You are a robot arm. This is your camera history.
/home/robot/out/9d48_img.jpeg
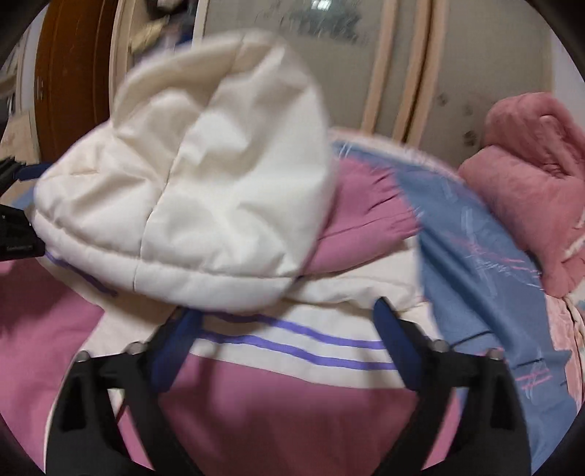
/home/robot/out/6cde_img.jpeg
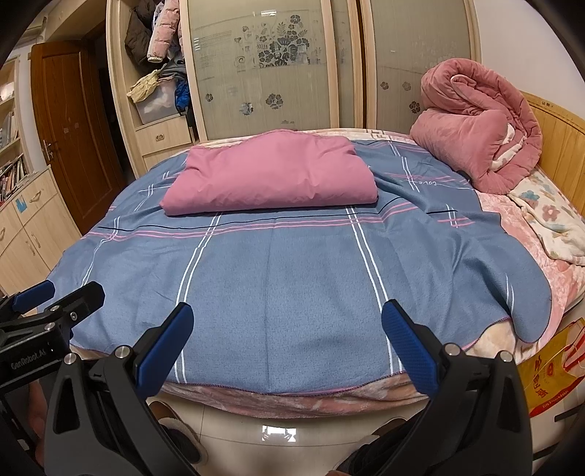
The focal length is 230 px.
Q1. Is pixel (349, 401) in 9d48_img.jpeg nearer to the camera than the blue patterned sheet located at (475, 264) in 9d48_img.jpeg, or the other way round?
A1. pixel (349, 401) in 9d48_img.jpeg

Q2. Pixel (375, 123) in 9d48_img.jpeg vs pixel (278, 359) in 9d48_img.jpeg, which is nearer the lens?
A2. pixel (278, 359) in 9d48_img.jpeg

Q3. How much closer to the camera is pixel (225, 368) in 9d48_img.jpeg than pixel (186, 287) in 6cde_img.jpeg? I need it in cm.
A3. 20.9 centimetres

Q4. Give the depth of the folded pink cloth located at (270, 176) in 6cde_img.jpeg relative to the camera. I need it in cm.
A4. 49.6 centimetres

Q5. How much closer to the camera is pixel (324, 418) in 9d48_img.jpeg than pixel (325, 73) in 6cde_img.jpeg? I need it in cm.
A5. 84.5 centimetres

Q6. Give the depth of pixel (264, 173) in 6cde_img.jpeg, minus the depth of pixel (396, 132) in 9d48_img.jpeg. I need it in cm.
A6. -32.3 centimetres

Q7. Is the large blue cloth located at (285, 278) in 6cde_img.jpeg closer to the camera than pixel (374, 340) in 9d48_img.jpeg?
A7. no

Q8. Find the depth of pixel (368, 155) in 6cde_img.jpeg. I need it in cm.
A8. 76.2 centimetres

